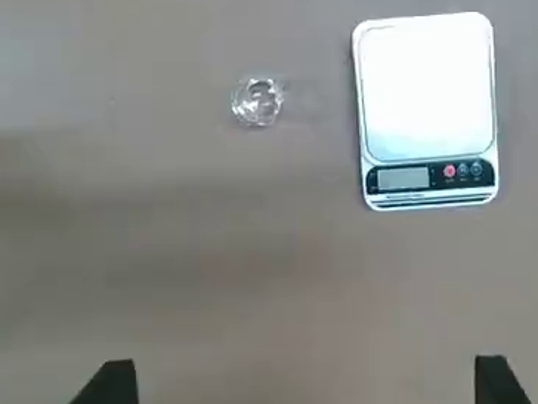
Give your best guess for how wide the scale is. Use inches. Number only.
5.6
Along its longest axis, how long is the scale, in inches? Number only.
8.0
